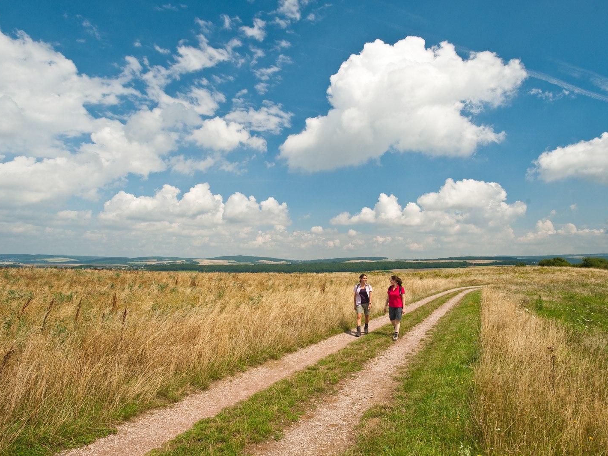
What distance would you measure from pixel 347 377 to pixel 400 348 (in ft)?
10.8

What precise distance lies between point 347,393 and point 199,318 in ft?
16.1

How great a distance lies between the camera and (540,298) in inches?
722

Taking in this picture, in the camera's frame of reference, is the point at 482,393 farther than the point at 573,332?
No

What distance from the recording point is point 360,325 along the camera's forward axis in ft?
39.8

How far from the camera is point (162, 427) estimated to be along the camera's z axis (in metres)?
5.11

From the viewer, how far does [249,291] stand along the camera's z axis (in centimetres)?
1808

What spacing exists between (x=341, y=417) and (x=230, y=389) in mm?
2623

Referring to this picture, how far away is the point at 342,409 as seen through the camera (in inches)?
227

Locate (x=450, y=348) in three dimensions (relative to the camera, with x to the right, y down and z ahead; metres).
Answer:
(4.56, 3.76, 9.47)

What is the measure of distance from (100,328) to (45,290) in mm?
9650

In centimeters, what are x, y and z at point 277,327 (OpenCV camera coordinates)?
(-88, 331, 1023)

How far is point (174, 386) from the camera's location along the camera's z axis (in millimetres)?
6392

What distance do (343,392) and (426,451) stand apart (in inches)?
95.3

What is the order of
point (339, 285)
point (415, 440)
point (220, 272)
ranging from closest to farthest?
point (415, 440) < point (339, 285) < point (220, 272)

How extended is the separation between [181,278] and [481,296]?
23457 millimetres

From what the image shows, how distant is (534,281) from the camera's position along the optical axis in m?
38.6

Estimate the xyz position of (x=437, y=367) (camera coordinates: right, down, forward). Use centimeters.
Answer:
(340, 357, 776)

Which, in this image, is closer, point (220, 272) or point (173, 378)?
point (173, 378)

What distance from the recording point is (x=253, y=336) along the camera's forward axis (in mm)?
9348

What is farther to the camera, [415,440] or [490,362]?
[490,362]

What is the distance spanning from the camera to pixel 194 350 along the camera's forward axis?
7.52 m

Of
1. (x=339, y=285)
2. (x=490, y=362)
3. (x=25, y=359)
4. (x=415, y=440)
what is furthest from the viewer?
(x=339, y=285)
